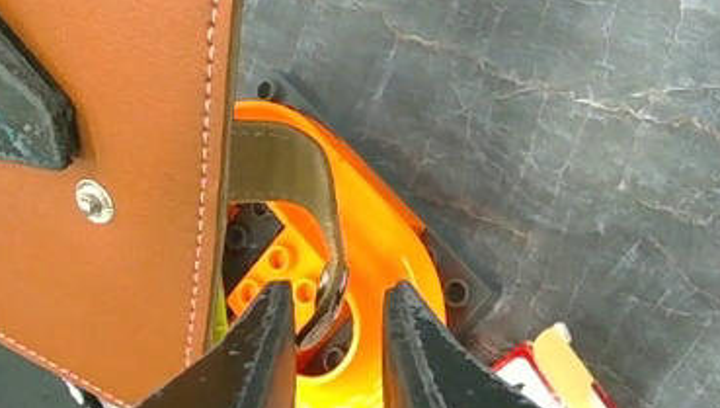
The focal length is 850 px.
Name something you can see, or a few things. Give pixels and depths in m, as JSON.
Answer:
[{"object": "card holder", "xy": [88, 102], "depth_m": 0.139}]

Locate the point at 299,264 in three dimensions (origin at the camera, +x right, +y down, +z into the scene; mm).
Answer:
(-21, 20, 284)

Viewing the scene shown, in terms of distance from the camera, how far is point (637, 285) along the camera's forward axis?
0.845ft

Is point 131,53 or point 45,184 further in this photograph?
point 45,184

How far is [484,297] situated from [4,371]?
24.2cm

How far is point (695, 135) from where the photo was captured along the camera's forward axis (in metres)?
0.256

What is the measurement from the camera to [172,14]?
0.400 ft

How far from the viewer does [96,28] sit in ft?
0.426

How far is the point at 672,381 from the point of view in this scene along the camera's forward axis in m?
0.248

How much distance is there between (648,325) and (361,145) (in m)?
0.120

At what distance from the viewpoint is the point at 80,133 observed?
14.3cm

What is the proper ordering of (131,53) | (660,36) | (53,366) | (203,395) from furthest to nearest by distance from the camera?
(660,36) > (53,366) > (131,53) > (203,395)

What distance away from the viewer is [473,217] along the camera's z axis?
28.8cm

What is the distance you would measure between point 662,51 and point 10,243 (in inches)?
7.83

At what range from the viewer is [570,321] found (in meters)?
0.266

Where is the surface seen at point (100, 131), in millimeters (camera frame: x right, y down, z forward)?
(-44, -12, 140)

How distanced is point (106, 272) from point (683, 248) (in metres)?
0.173

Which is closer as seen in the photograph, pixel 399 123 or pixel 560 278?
pixel 560 278
